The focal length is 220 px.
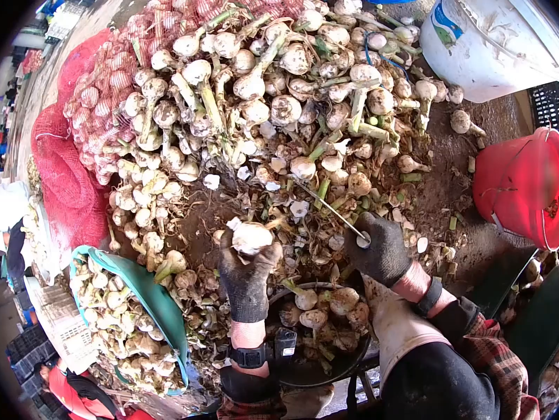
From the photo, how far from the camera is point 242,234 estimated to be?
0.273 m

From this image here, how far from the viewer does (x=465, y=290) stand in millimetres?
402

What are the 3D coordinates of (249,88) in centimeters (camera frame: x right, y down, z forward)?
(-4.9, -19.0, 29.6)

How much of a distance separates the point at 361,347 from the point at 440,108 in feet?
1.979

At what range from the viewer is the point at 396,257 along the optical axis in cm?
25.2

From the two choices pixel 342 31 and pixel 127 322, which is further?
pixel 127 322

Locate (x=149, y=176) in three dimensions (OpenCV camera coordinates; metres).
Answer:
(-0.288, -0.075, 0.409)

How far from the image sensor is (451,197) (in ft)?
1.284

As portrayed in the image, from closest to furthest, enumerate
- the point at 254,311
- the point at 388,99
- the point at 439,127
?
1. the point at 254,311
2. the point at 388,99
3. the point at 439,127

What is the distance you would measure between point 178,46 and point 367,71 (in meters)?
0.314

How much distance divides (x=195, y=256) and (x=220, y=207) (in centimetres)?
15.3

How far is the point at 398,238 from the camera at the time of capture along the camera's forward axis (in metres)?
0.253

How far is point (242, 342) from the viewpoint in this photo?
9.68 inches

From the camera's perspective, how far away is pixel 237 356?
24.4 cm

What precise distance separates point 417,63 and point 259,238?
1.813 feet

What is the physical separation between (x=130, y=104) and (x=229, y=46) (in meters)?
0.211

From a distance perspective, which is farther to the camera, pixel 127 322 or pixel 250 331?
pixel 127 322

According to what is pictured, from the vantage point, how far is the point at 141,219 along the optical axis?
45.4cm

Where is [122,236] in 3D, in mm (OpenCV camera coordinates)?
(-519, 81, 565)

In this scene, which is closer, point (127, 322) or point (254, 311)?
point (254, 311)

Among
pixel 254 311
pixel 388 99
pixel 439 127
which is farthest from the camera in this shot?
pixel 439 127

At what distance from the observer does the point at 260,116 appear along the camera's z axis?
1.142 ft

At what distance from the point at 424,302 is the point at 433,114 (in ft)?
1.388
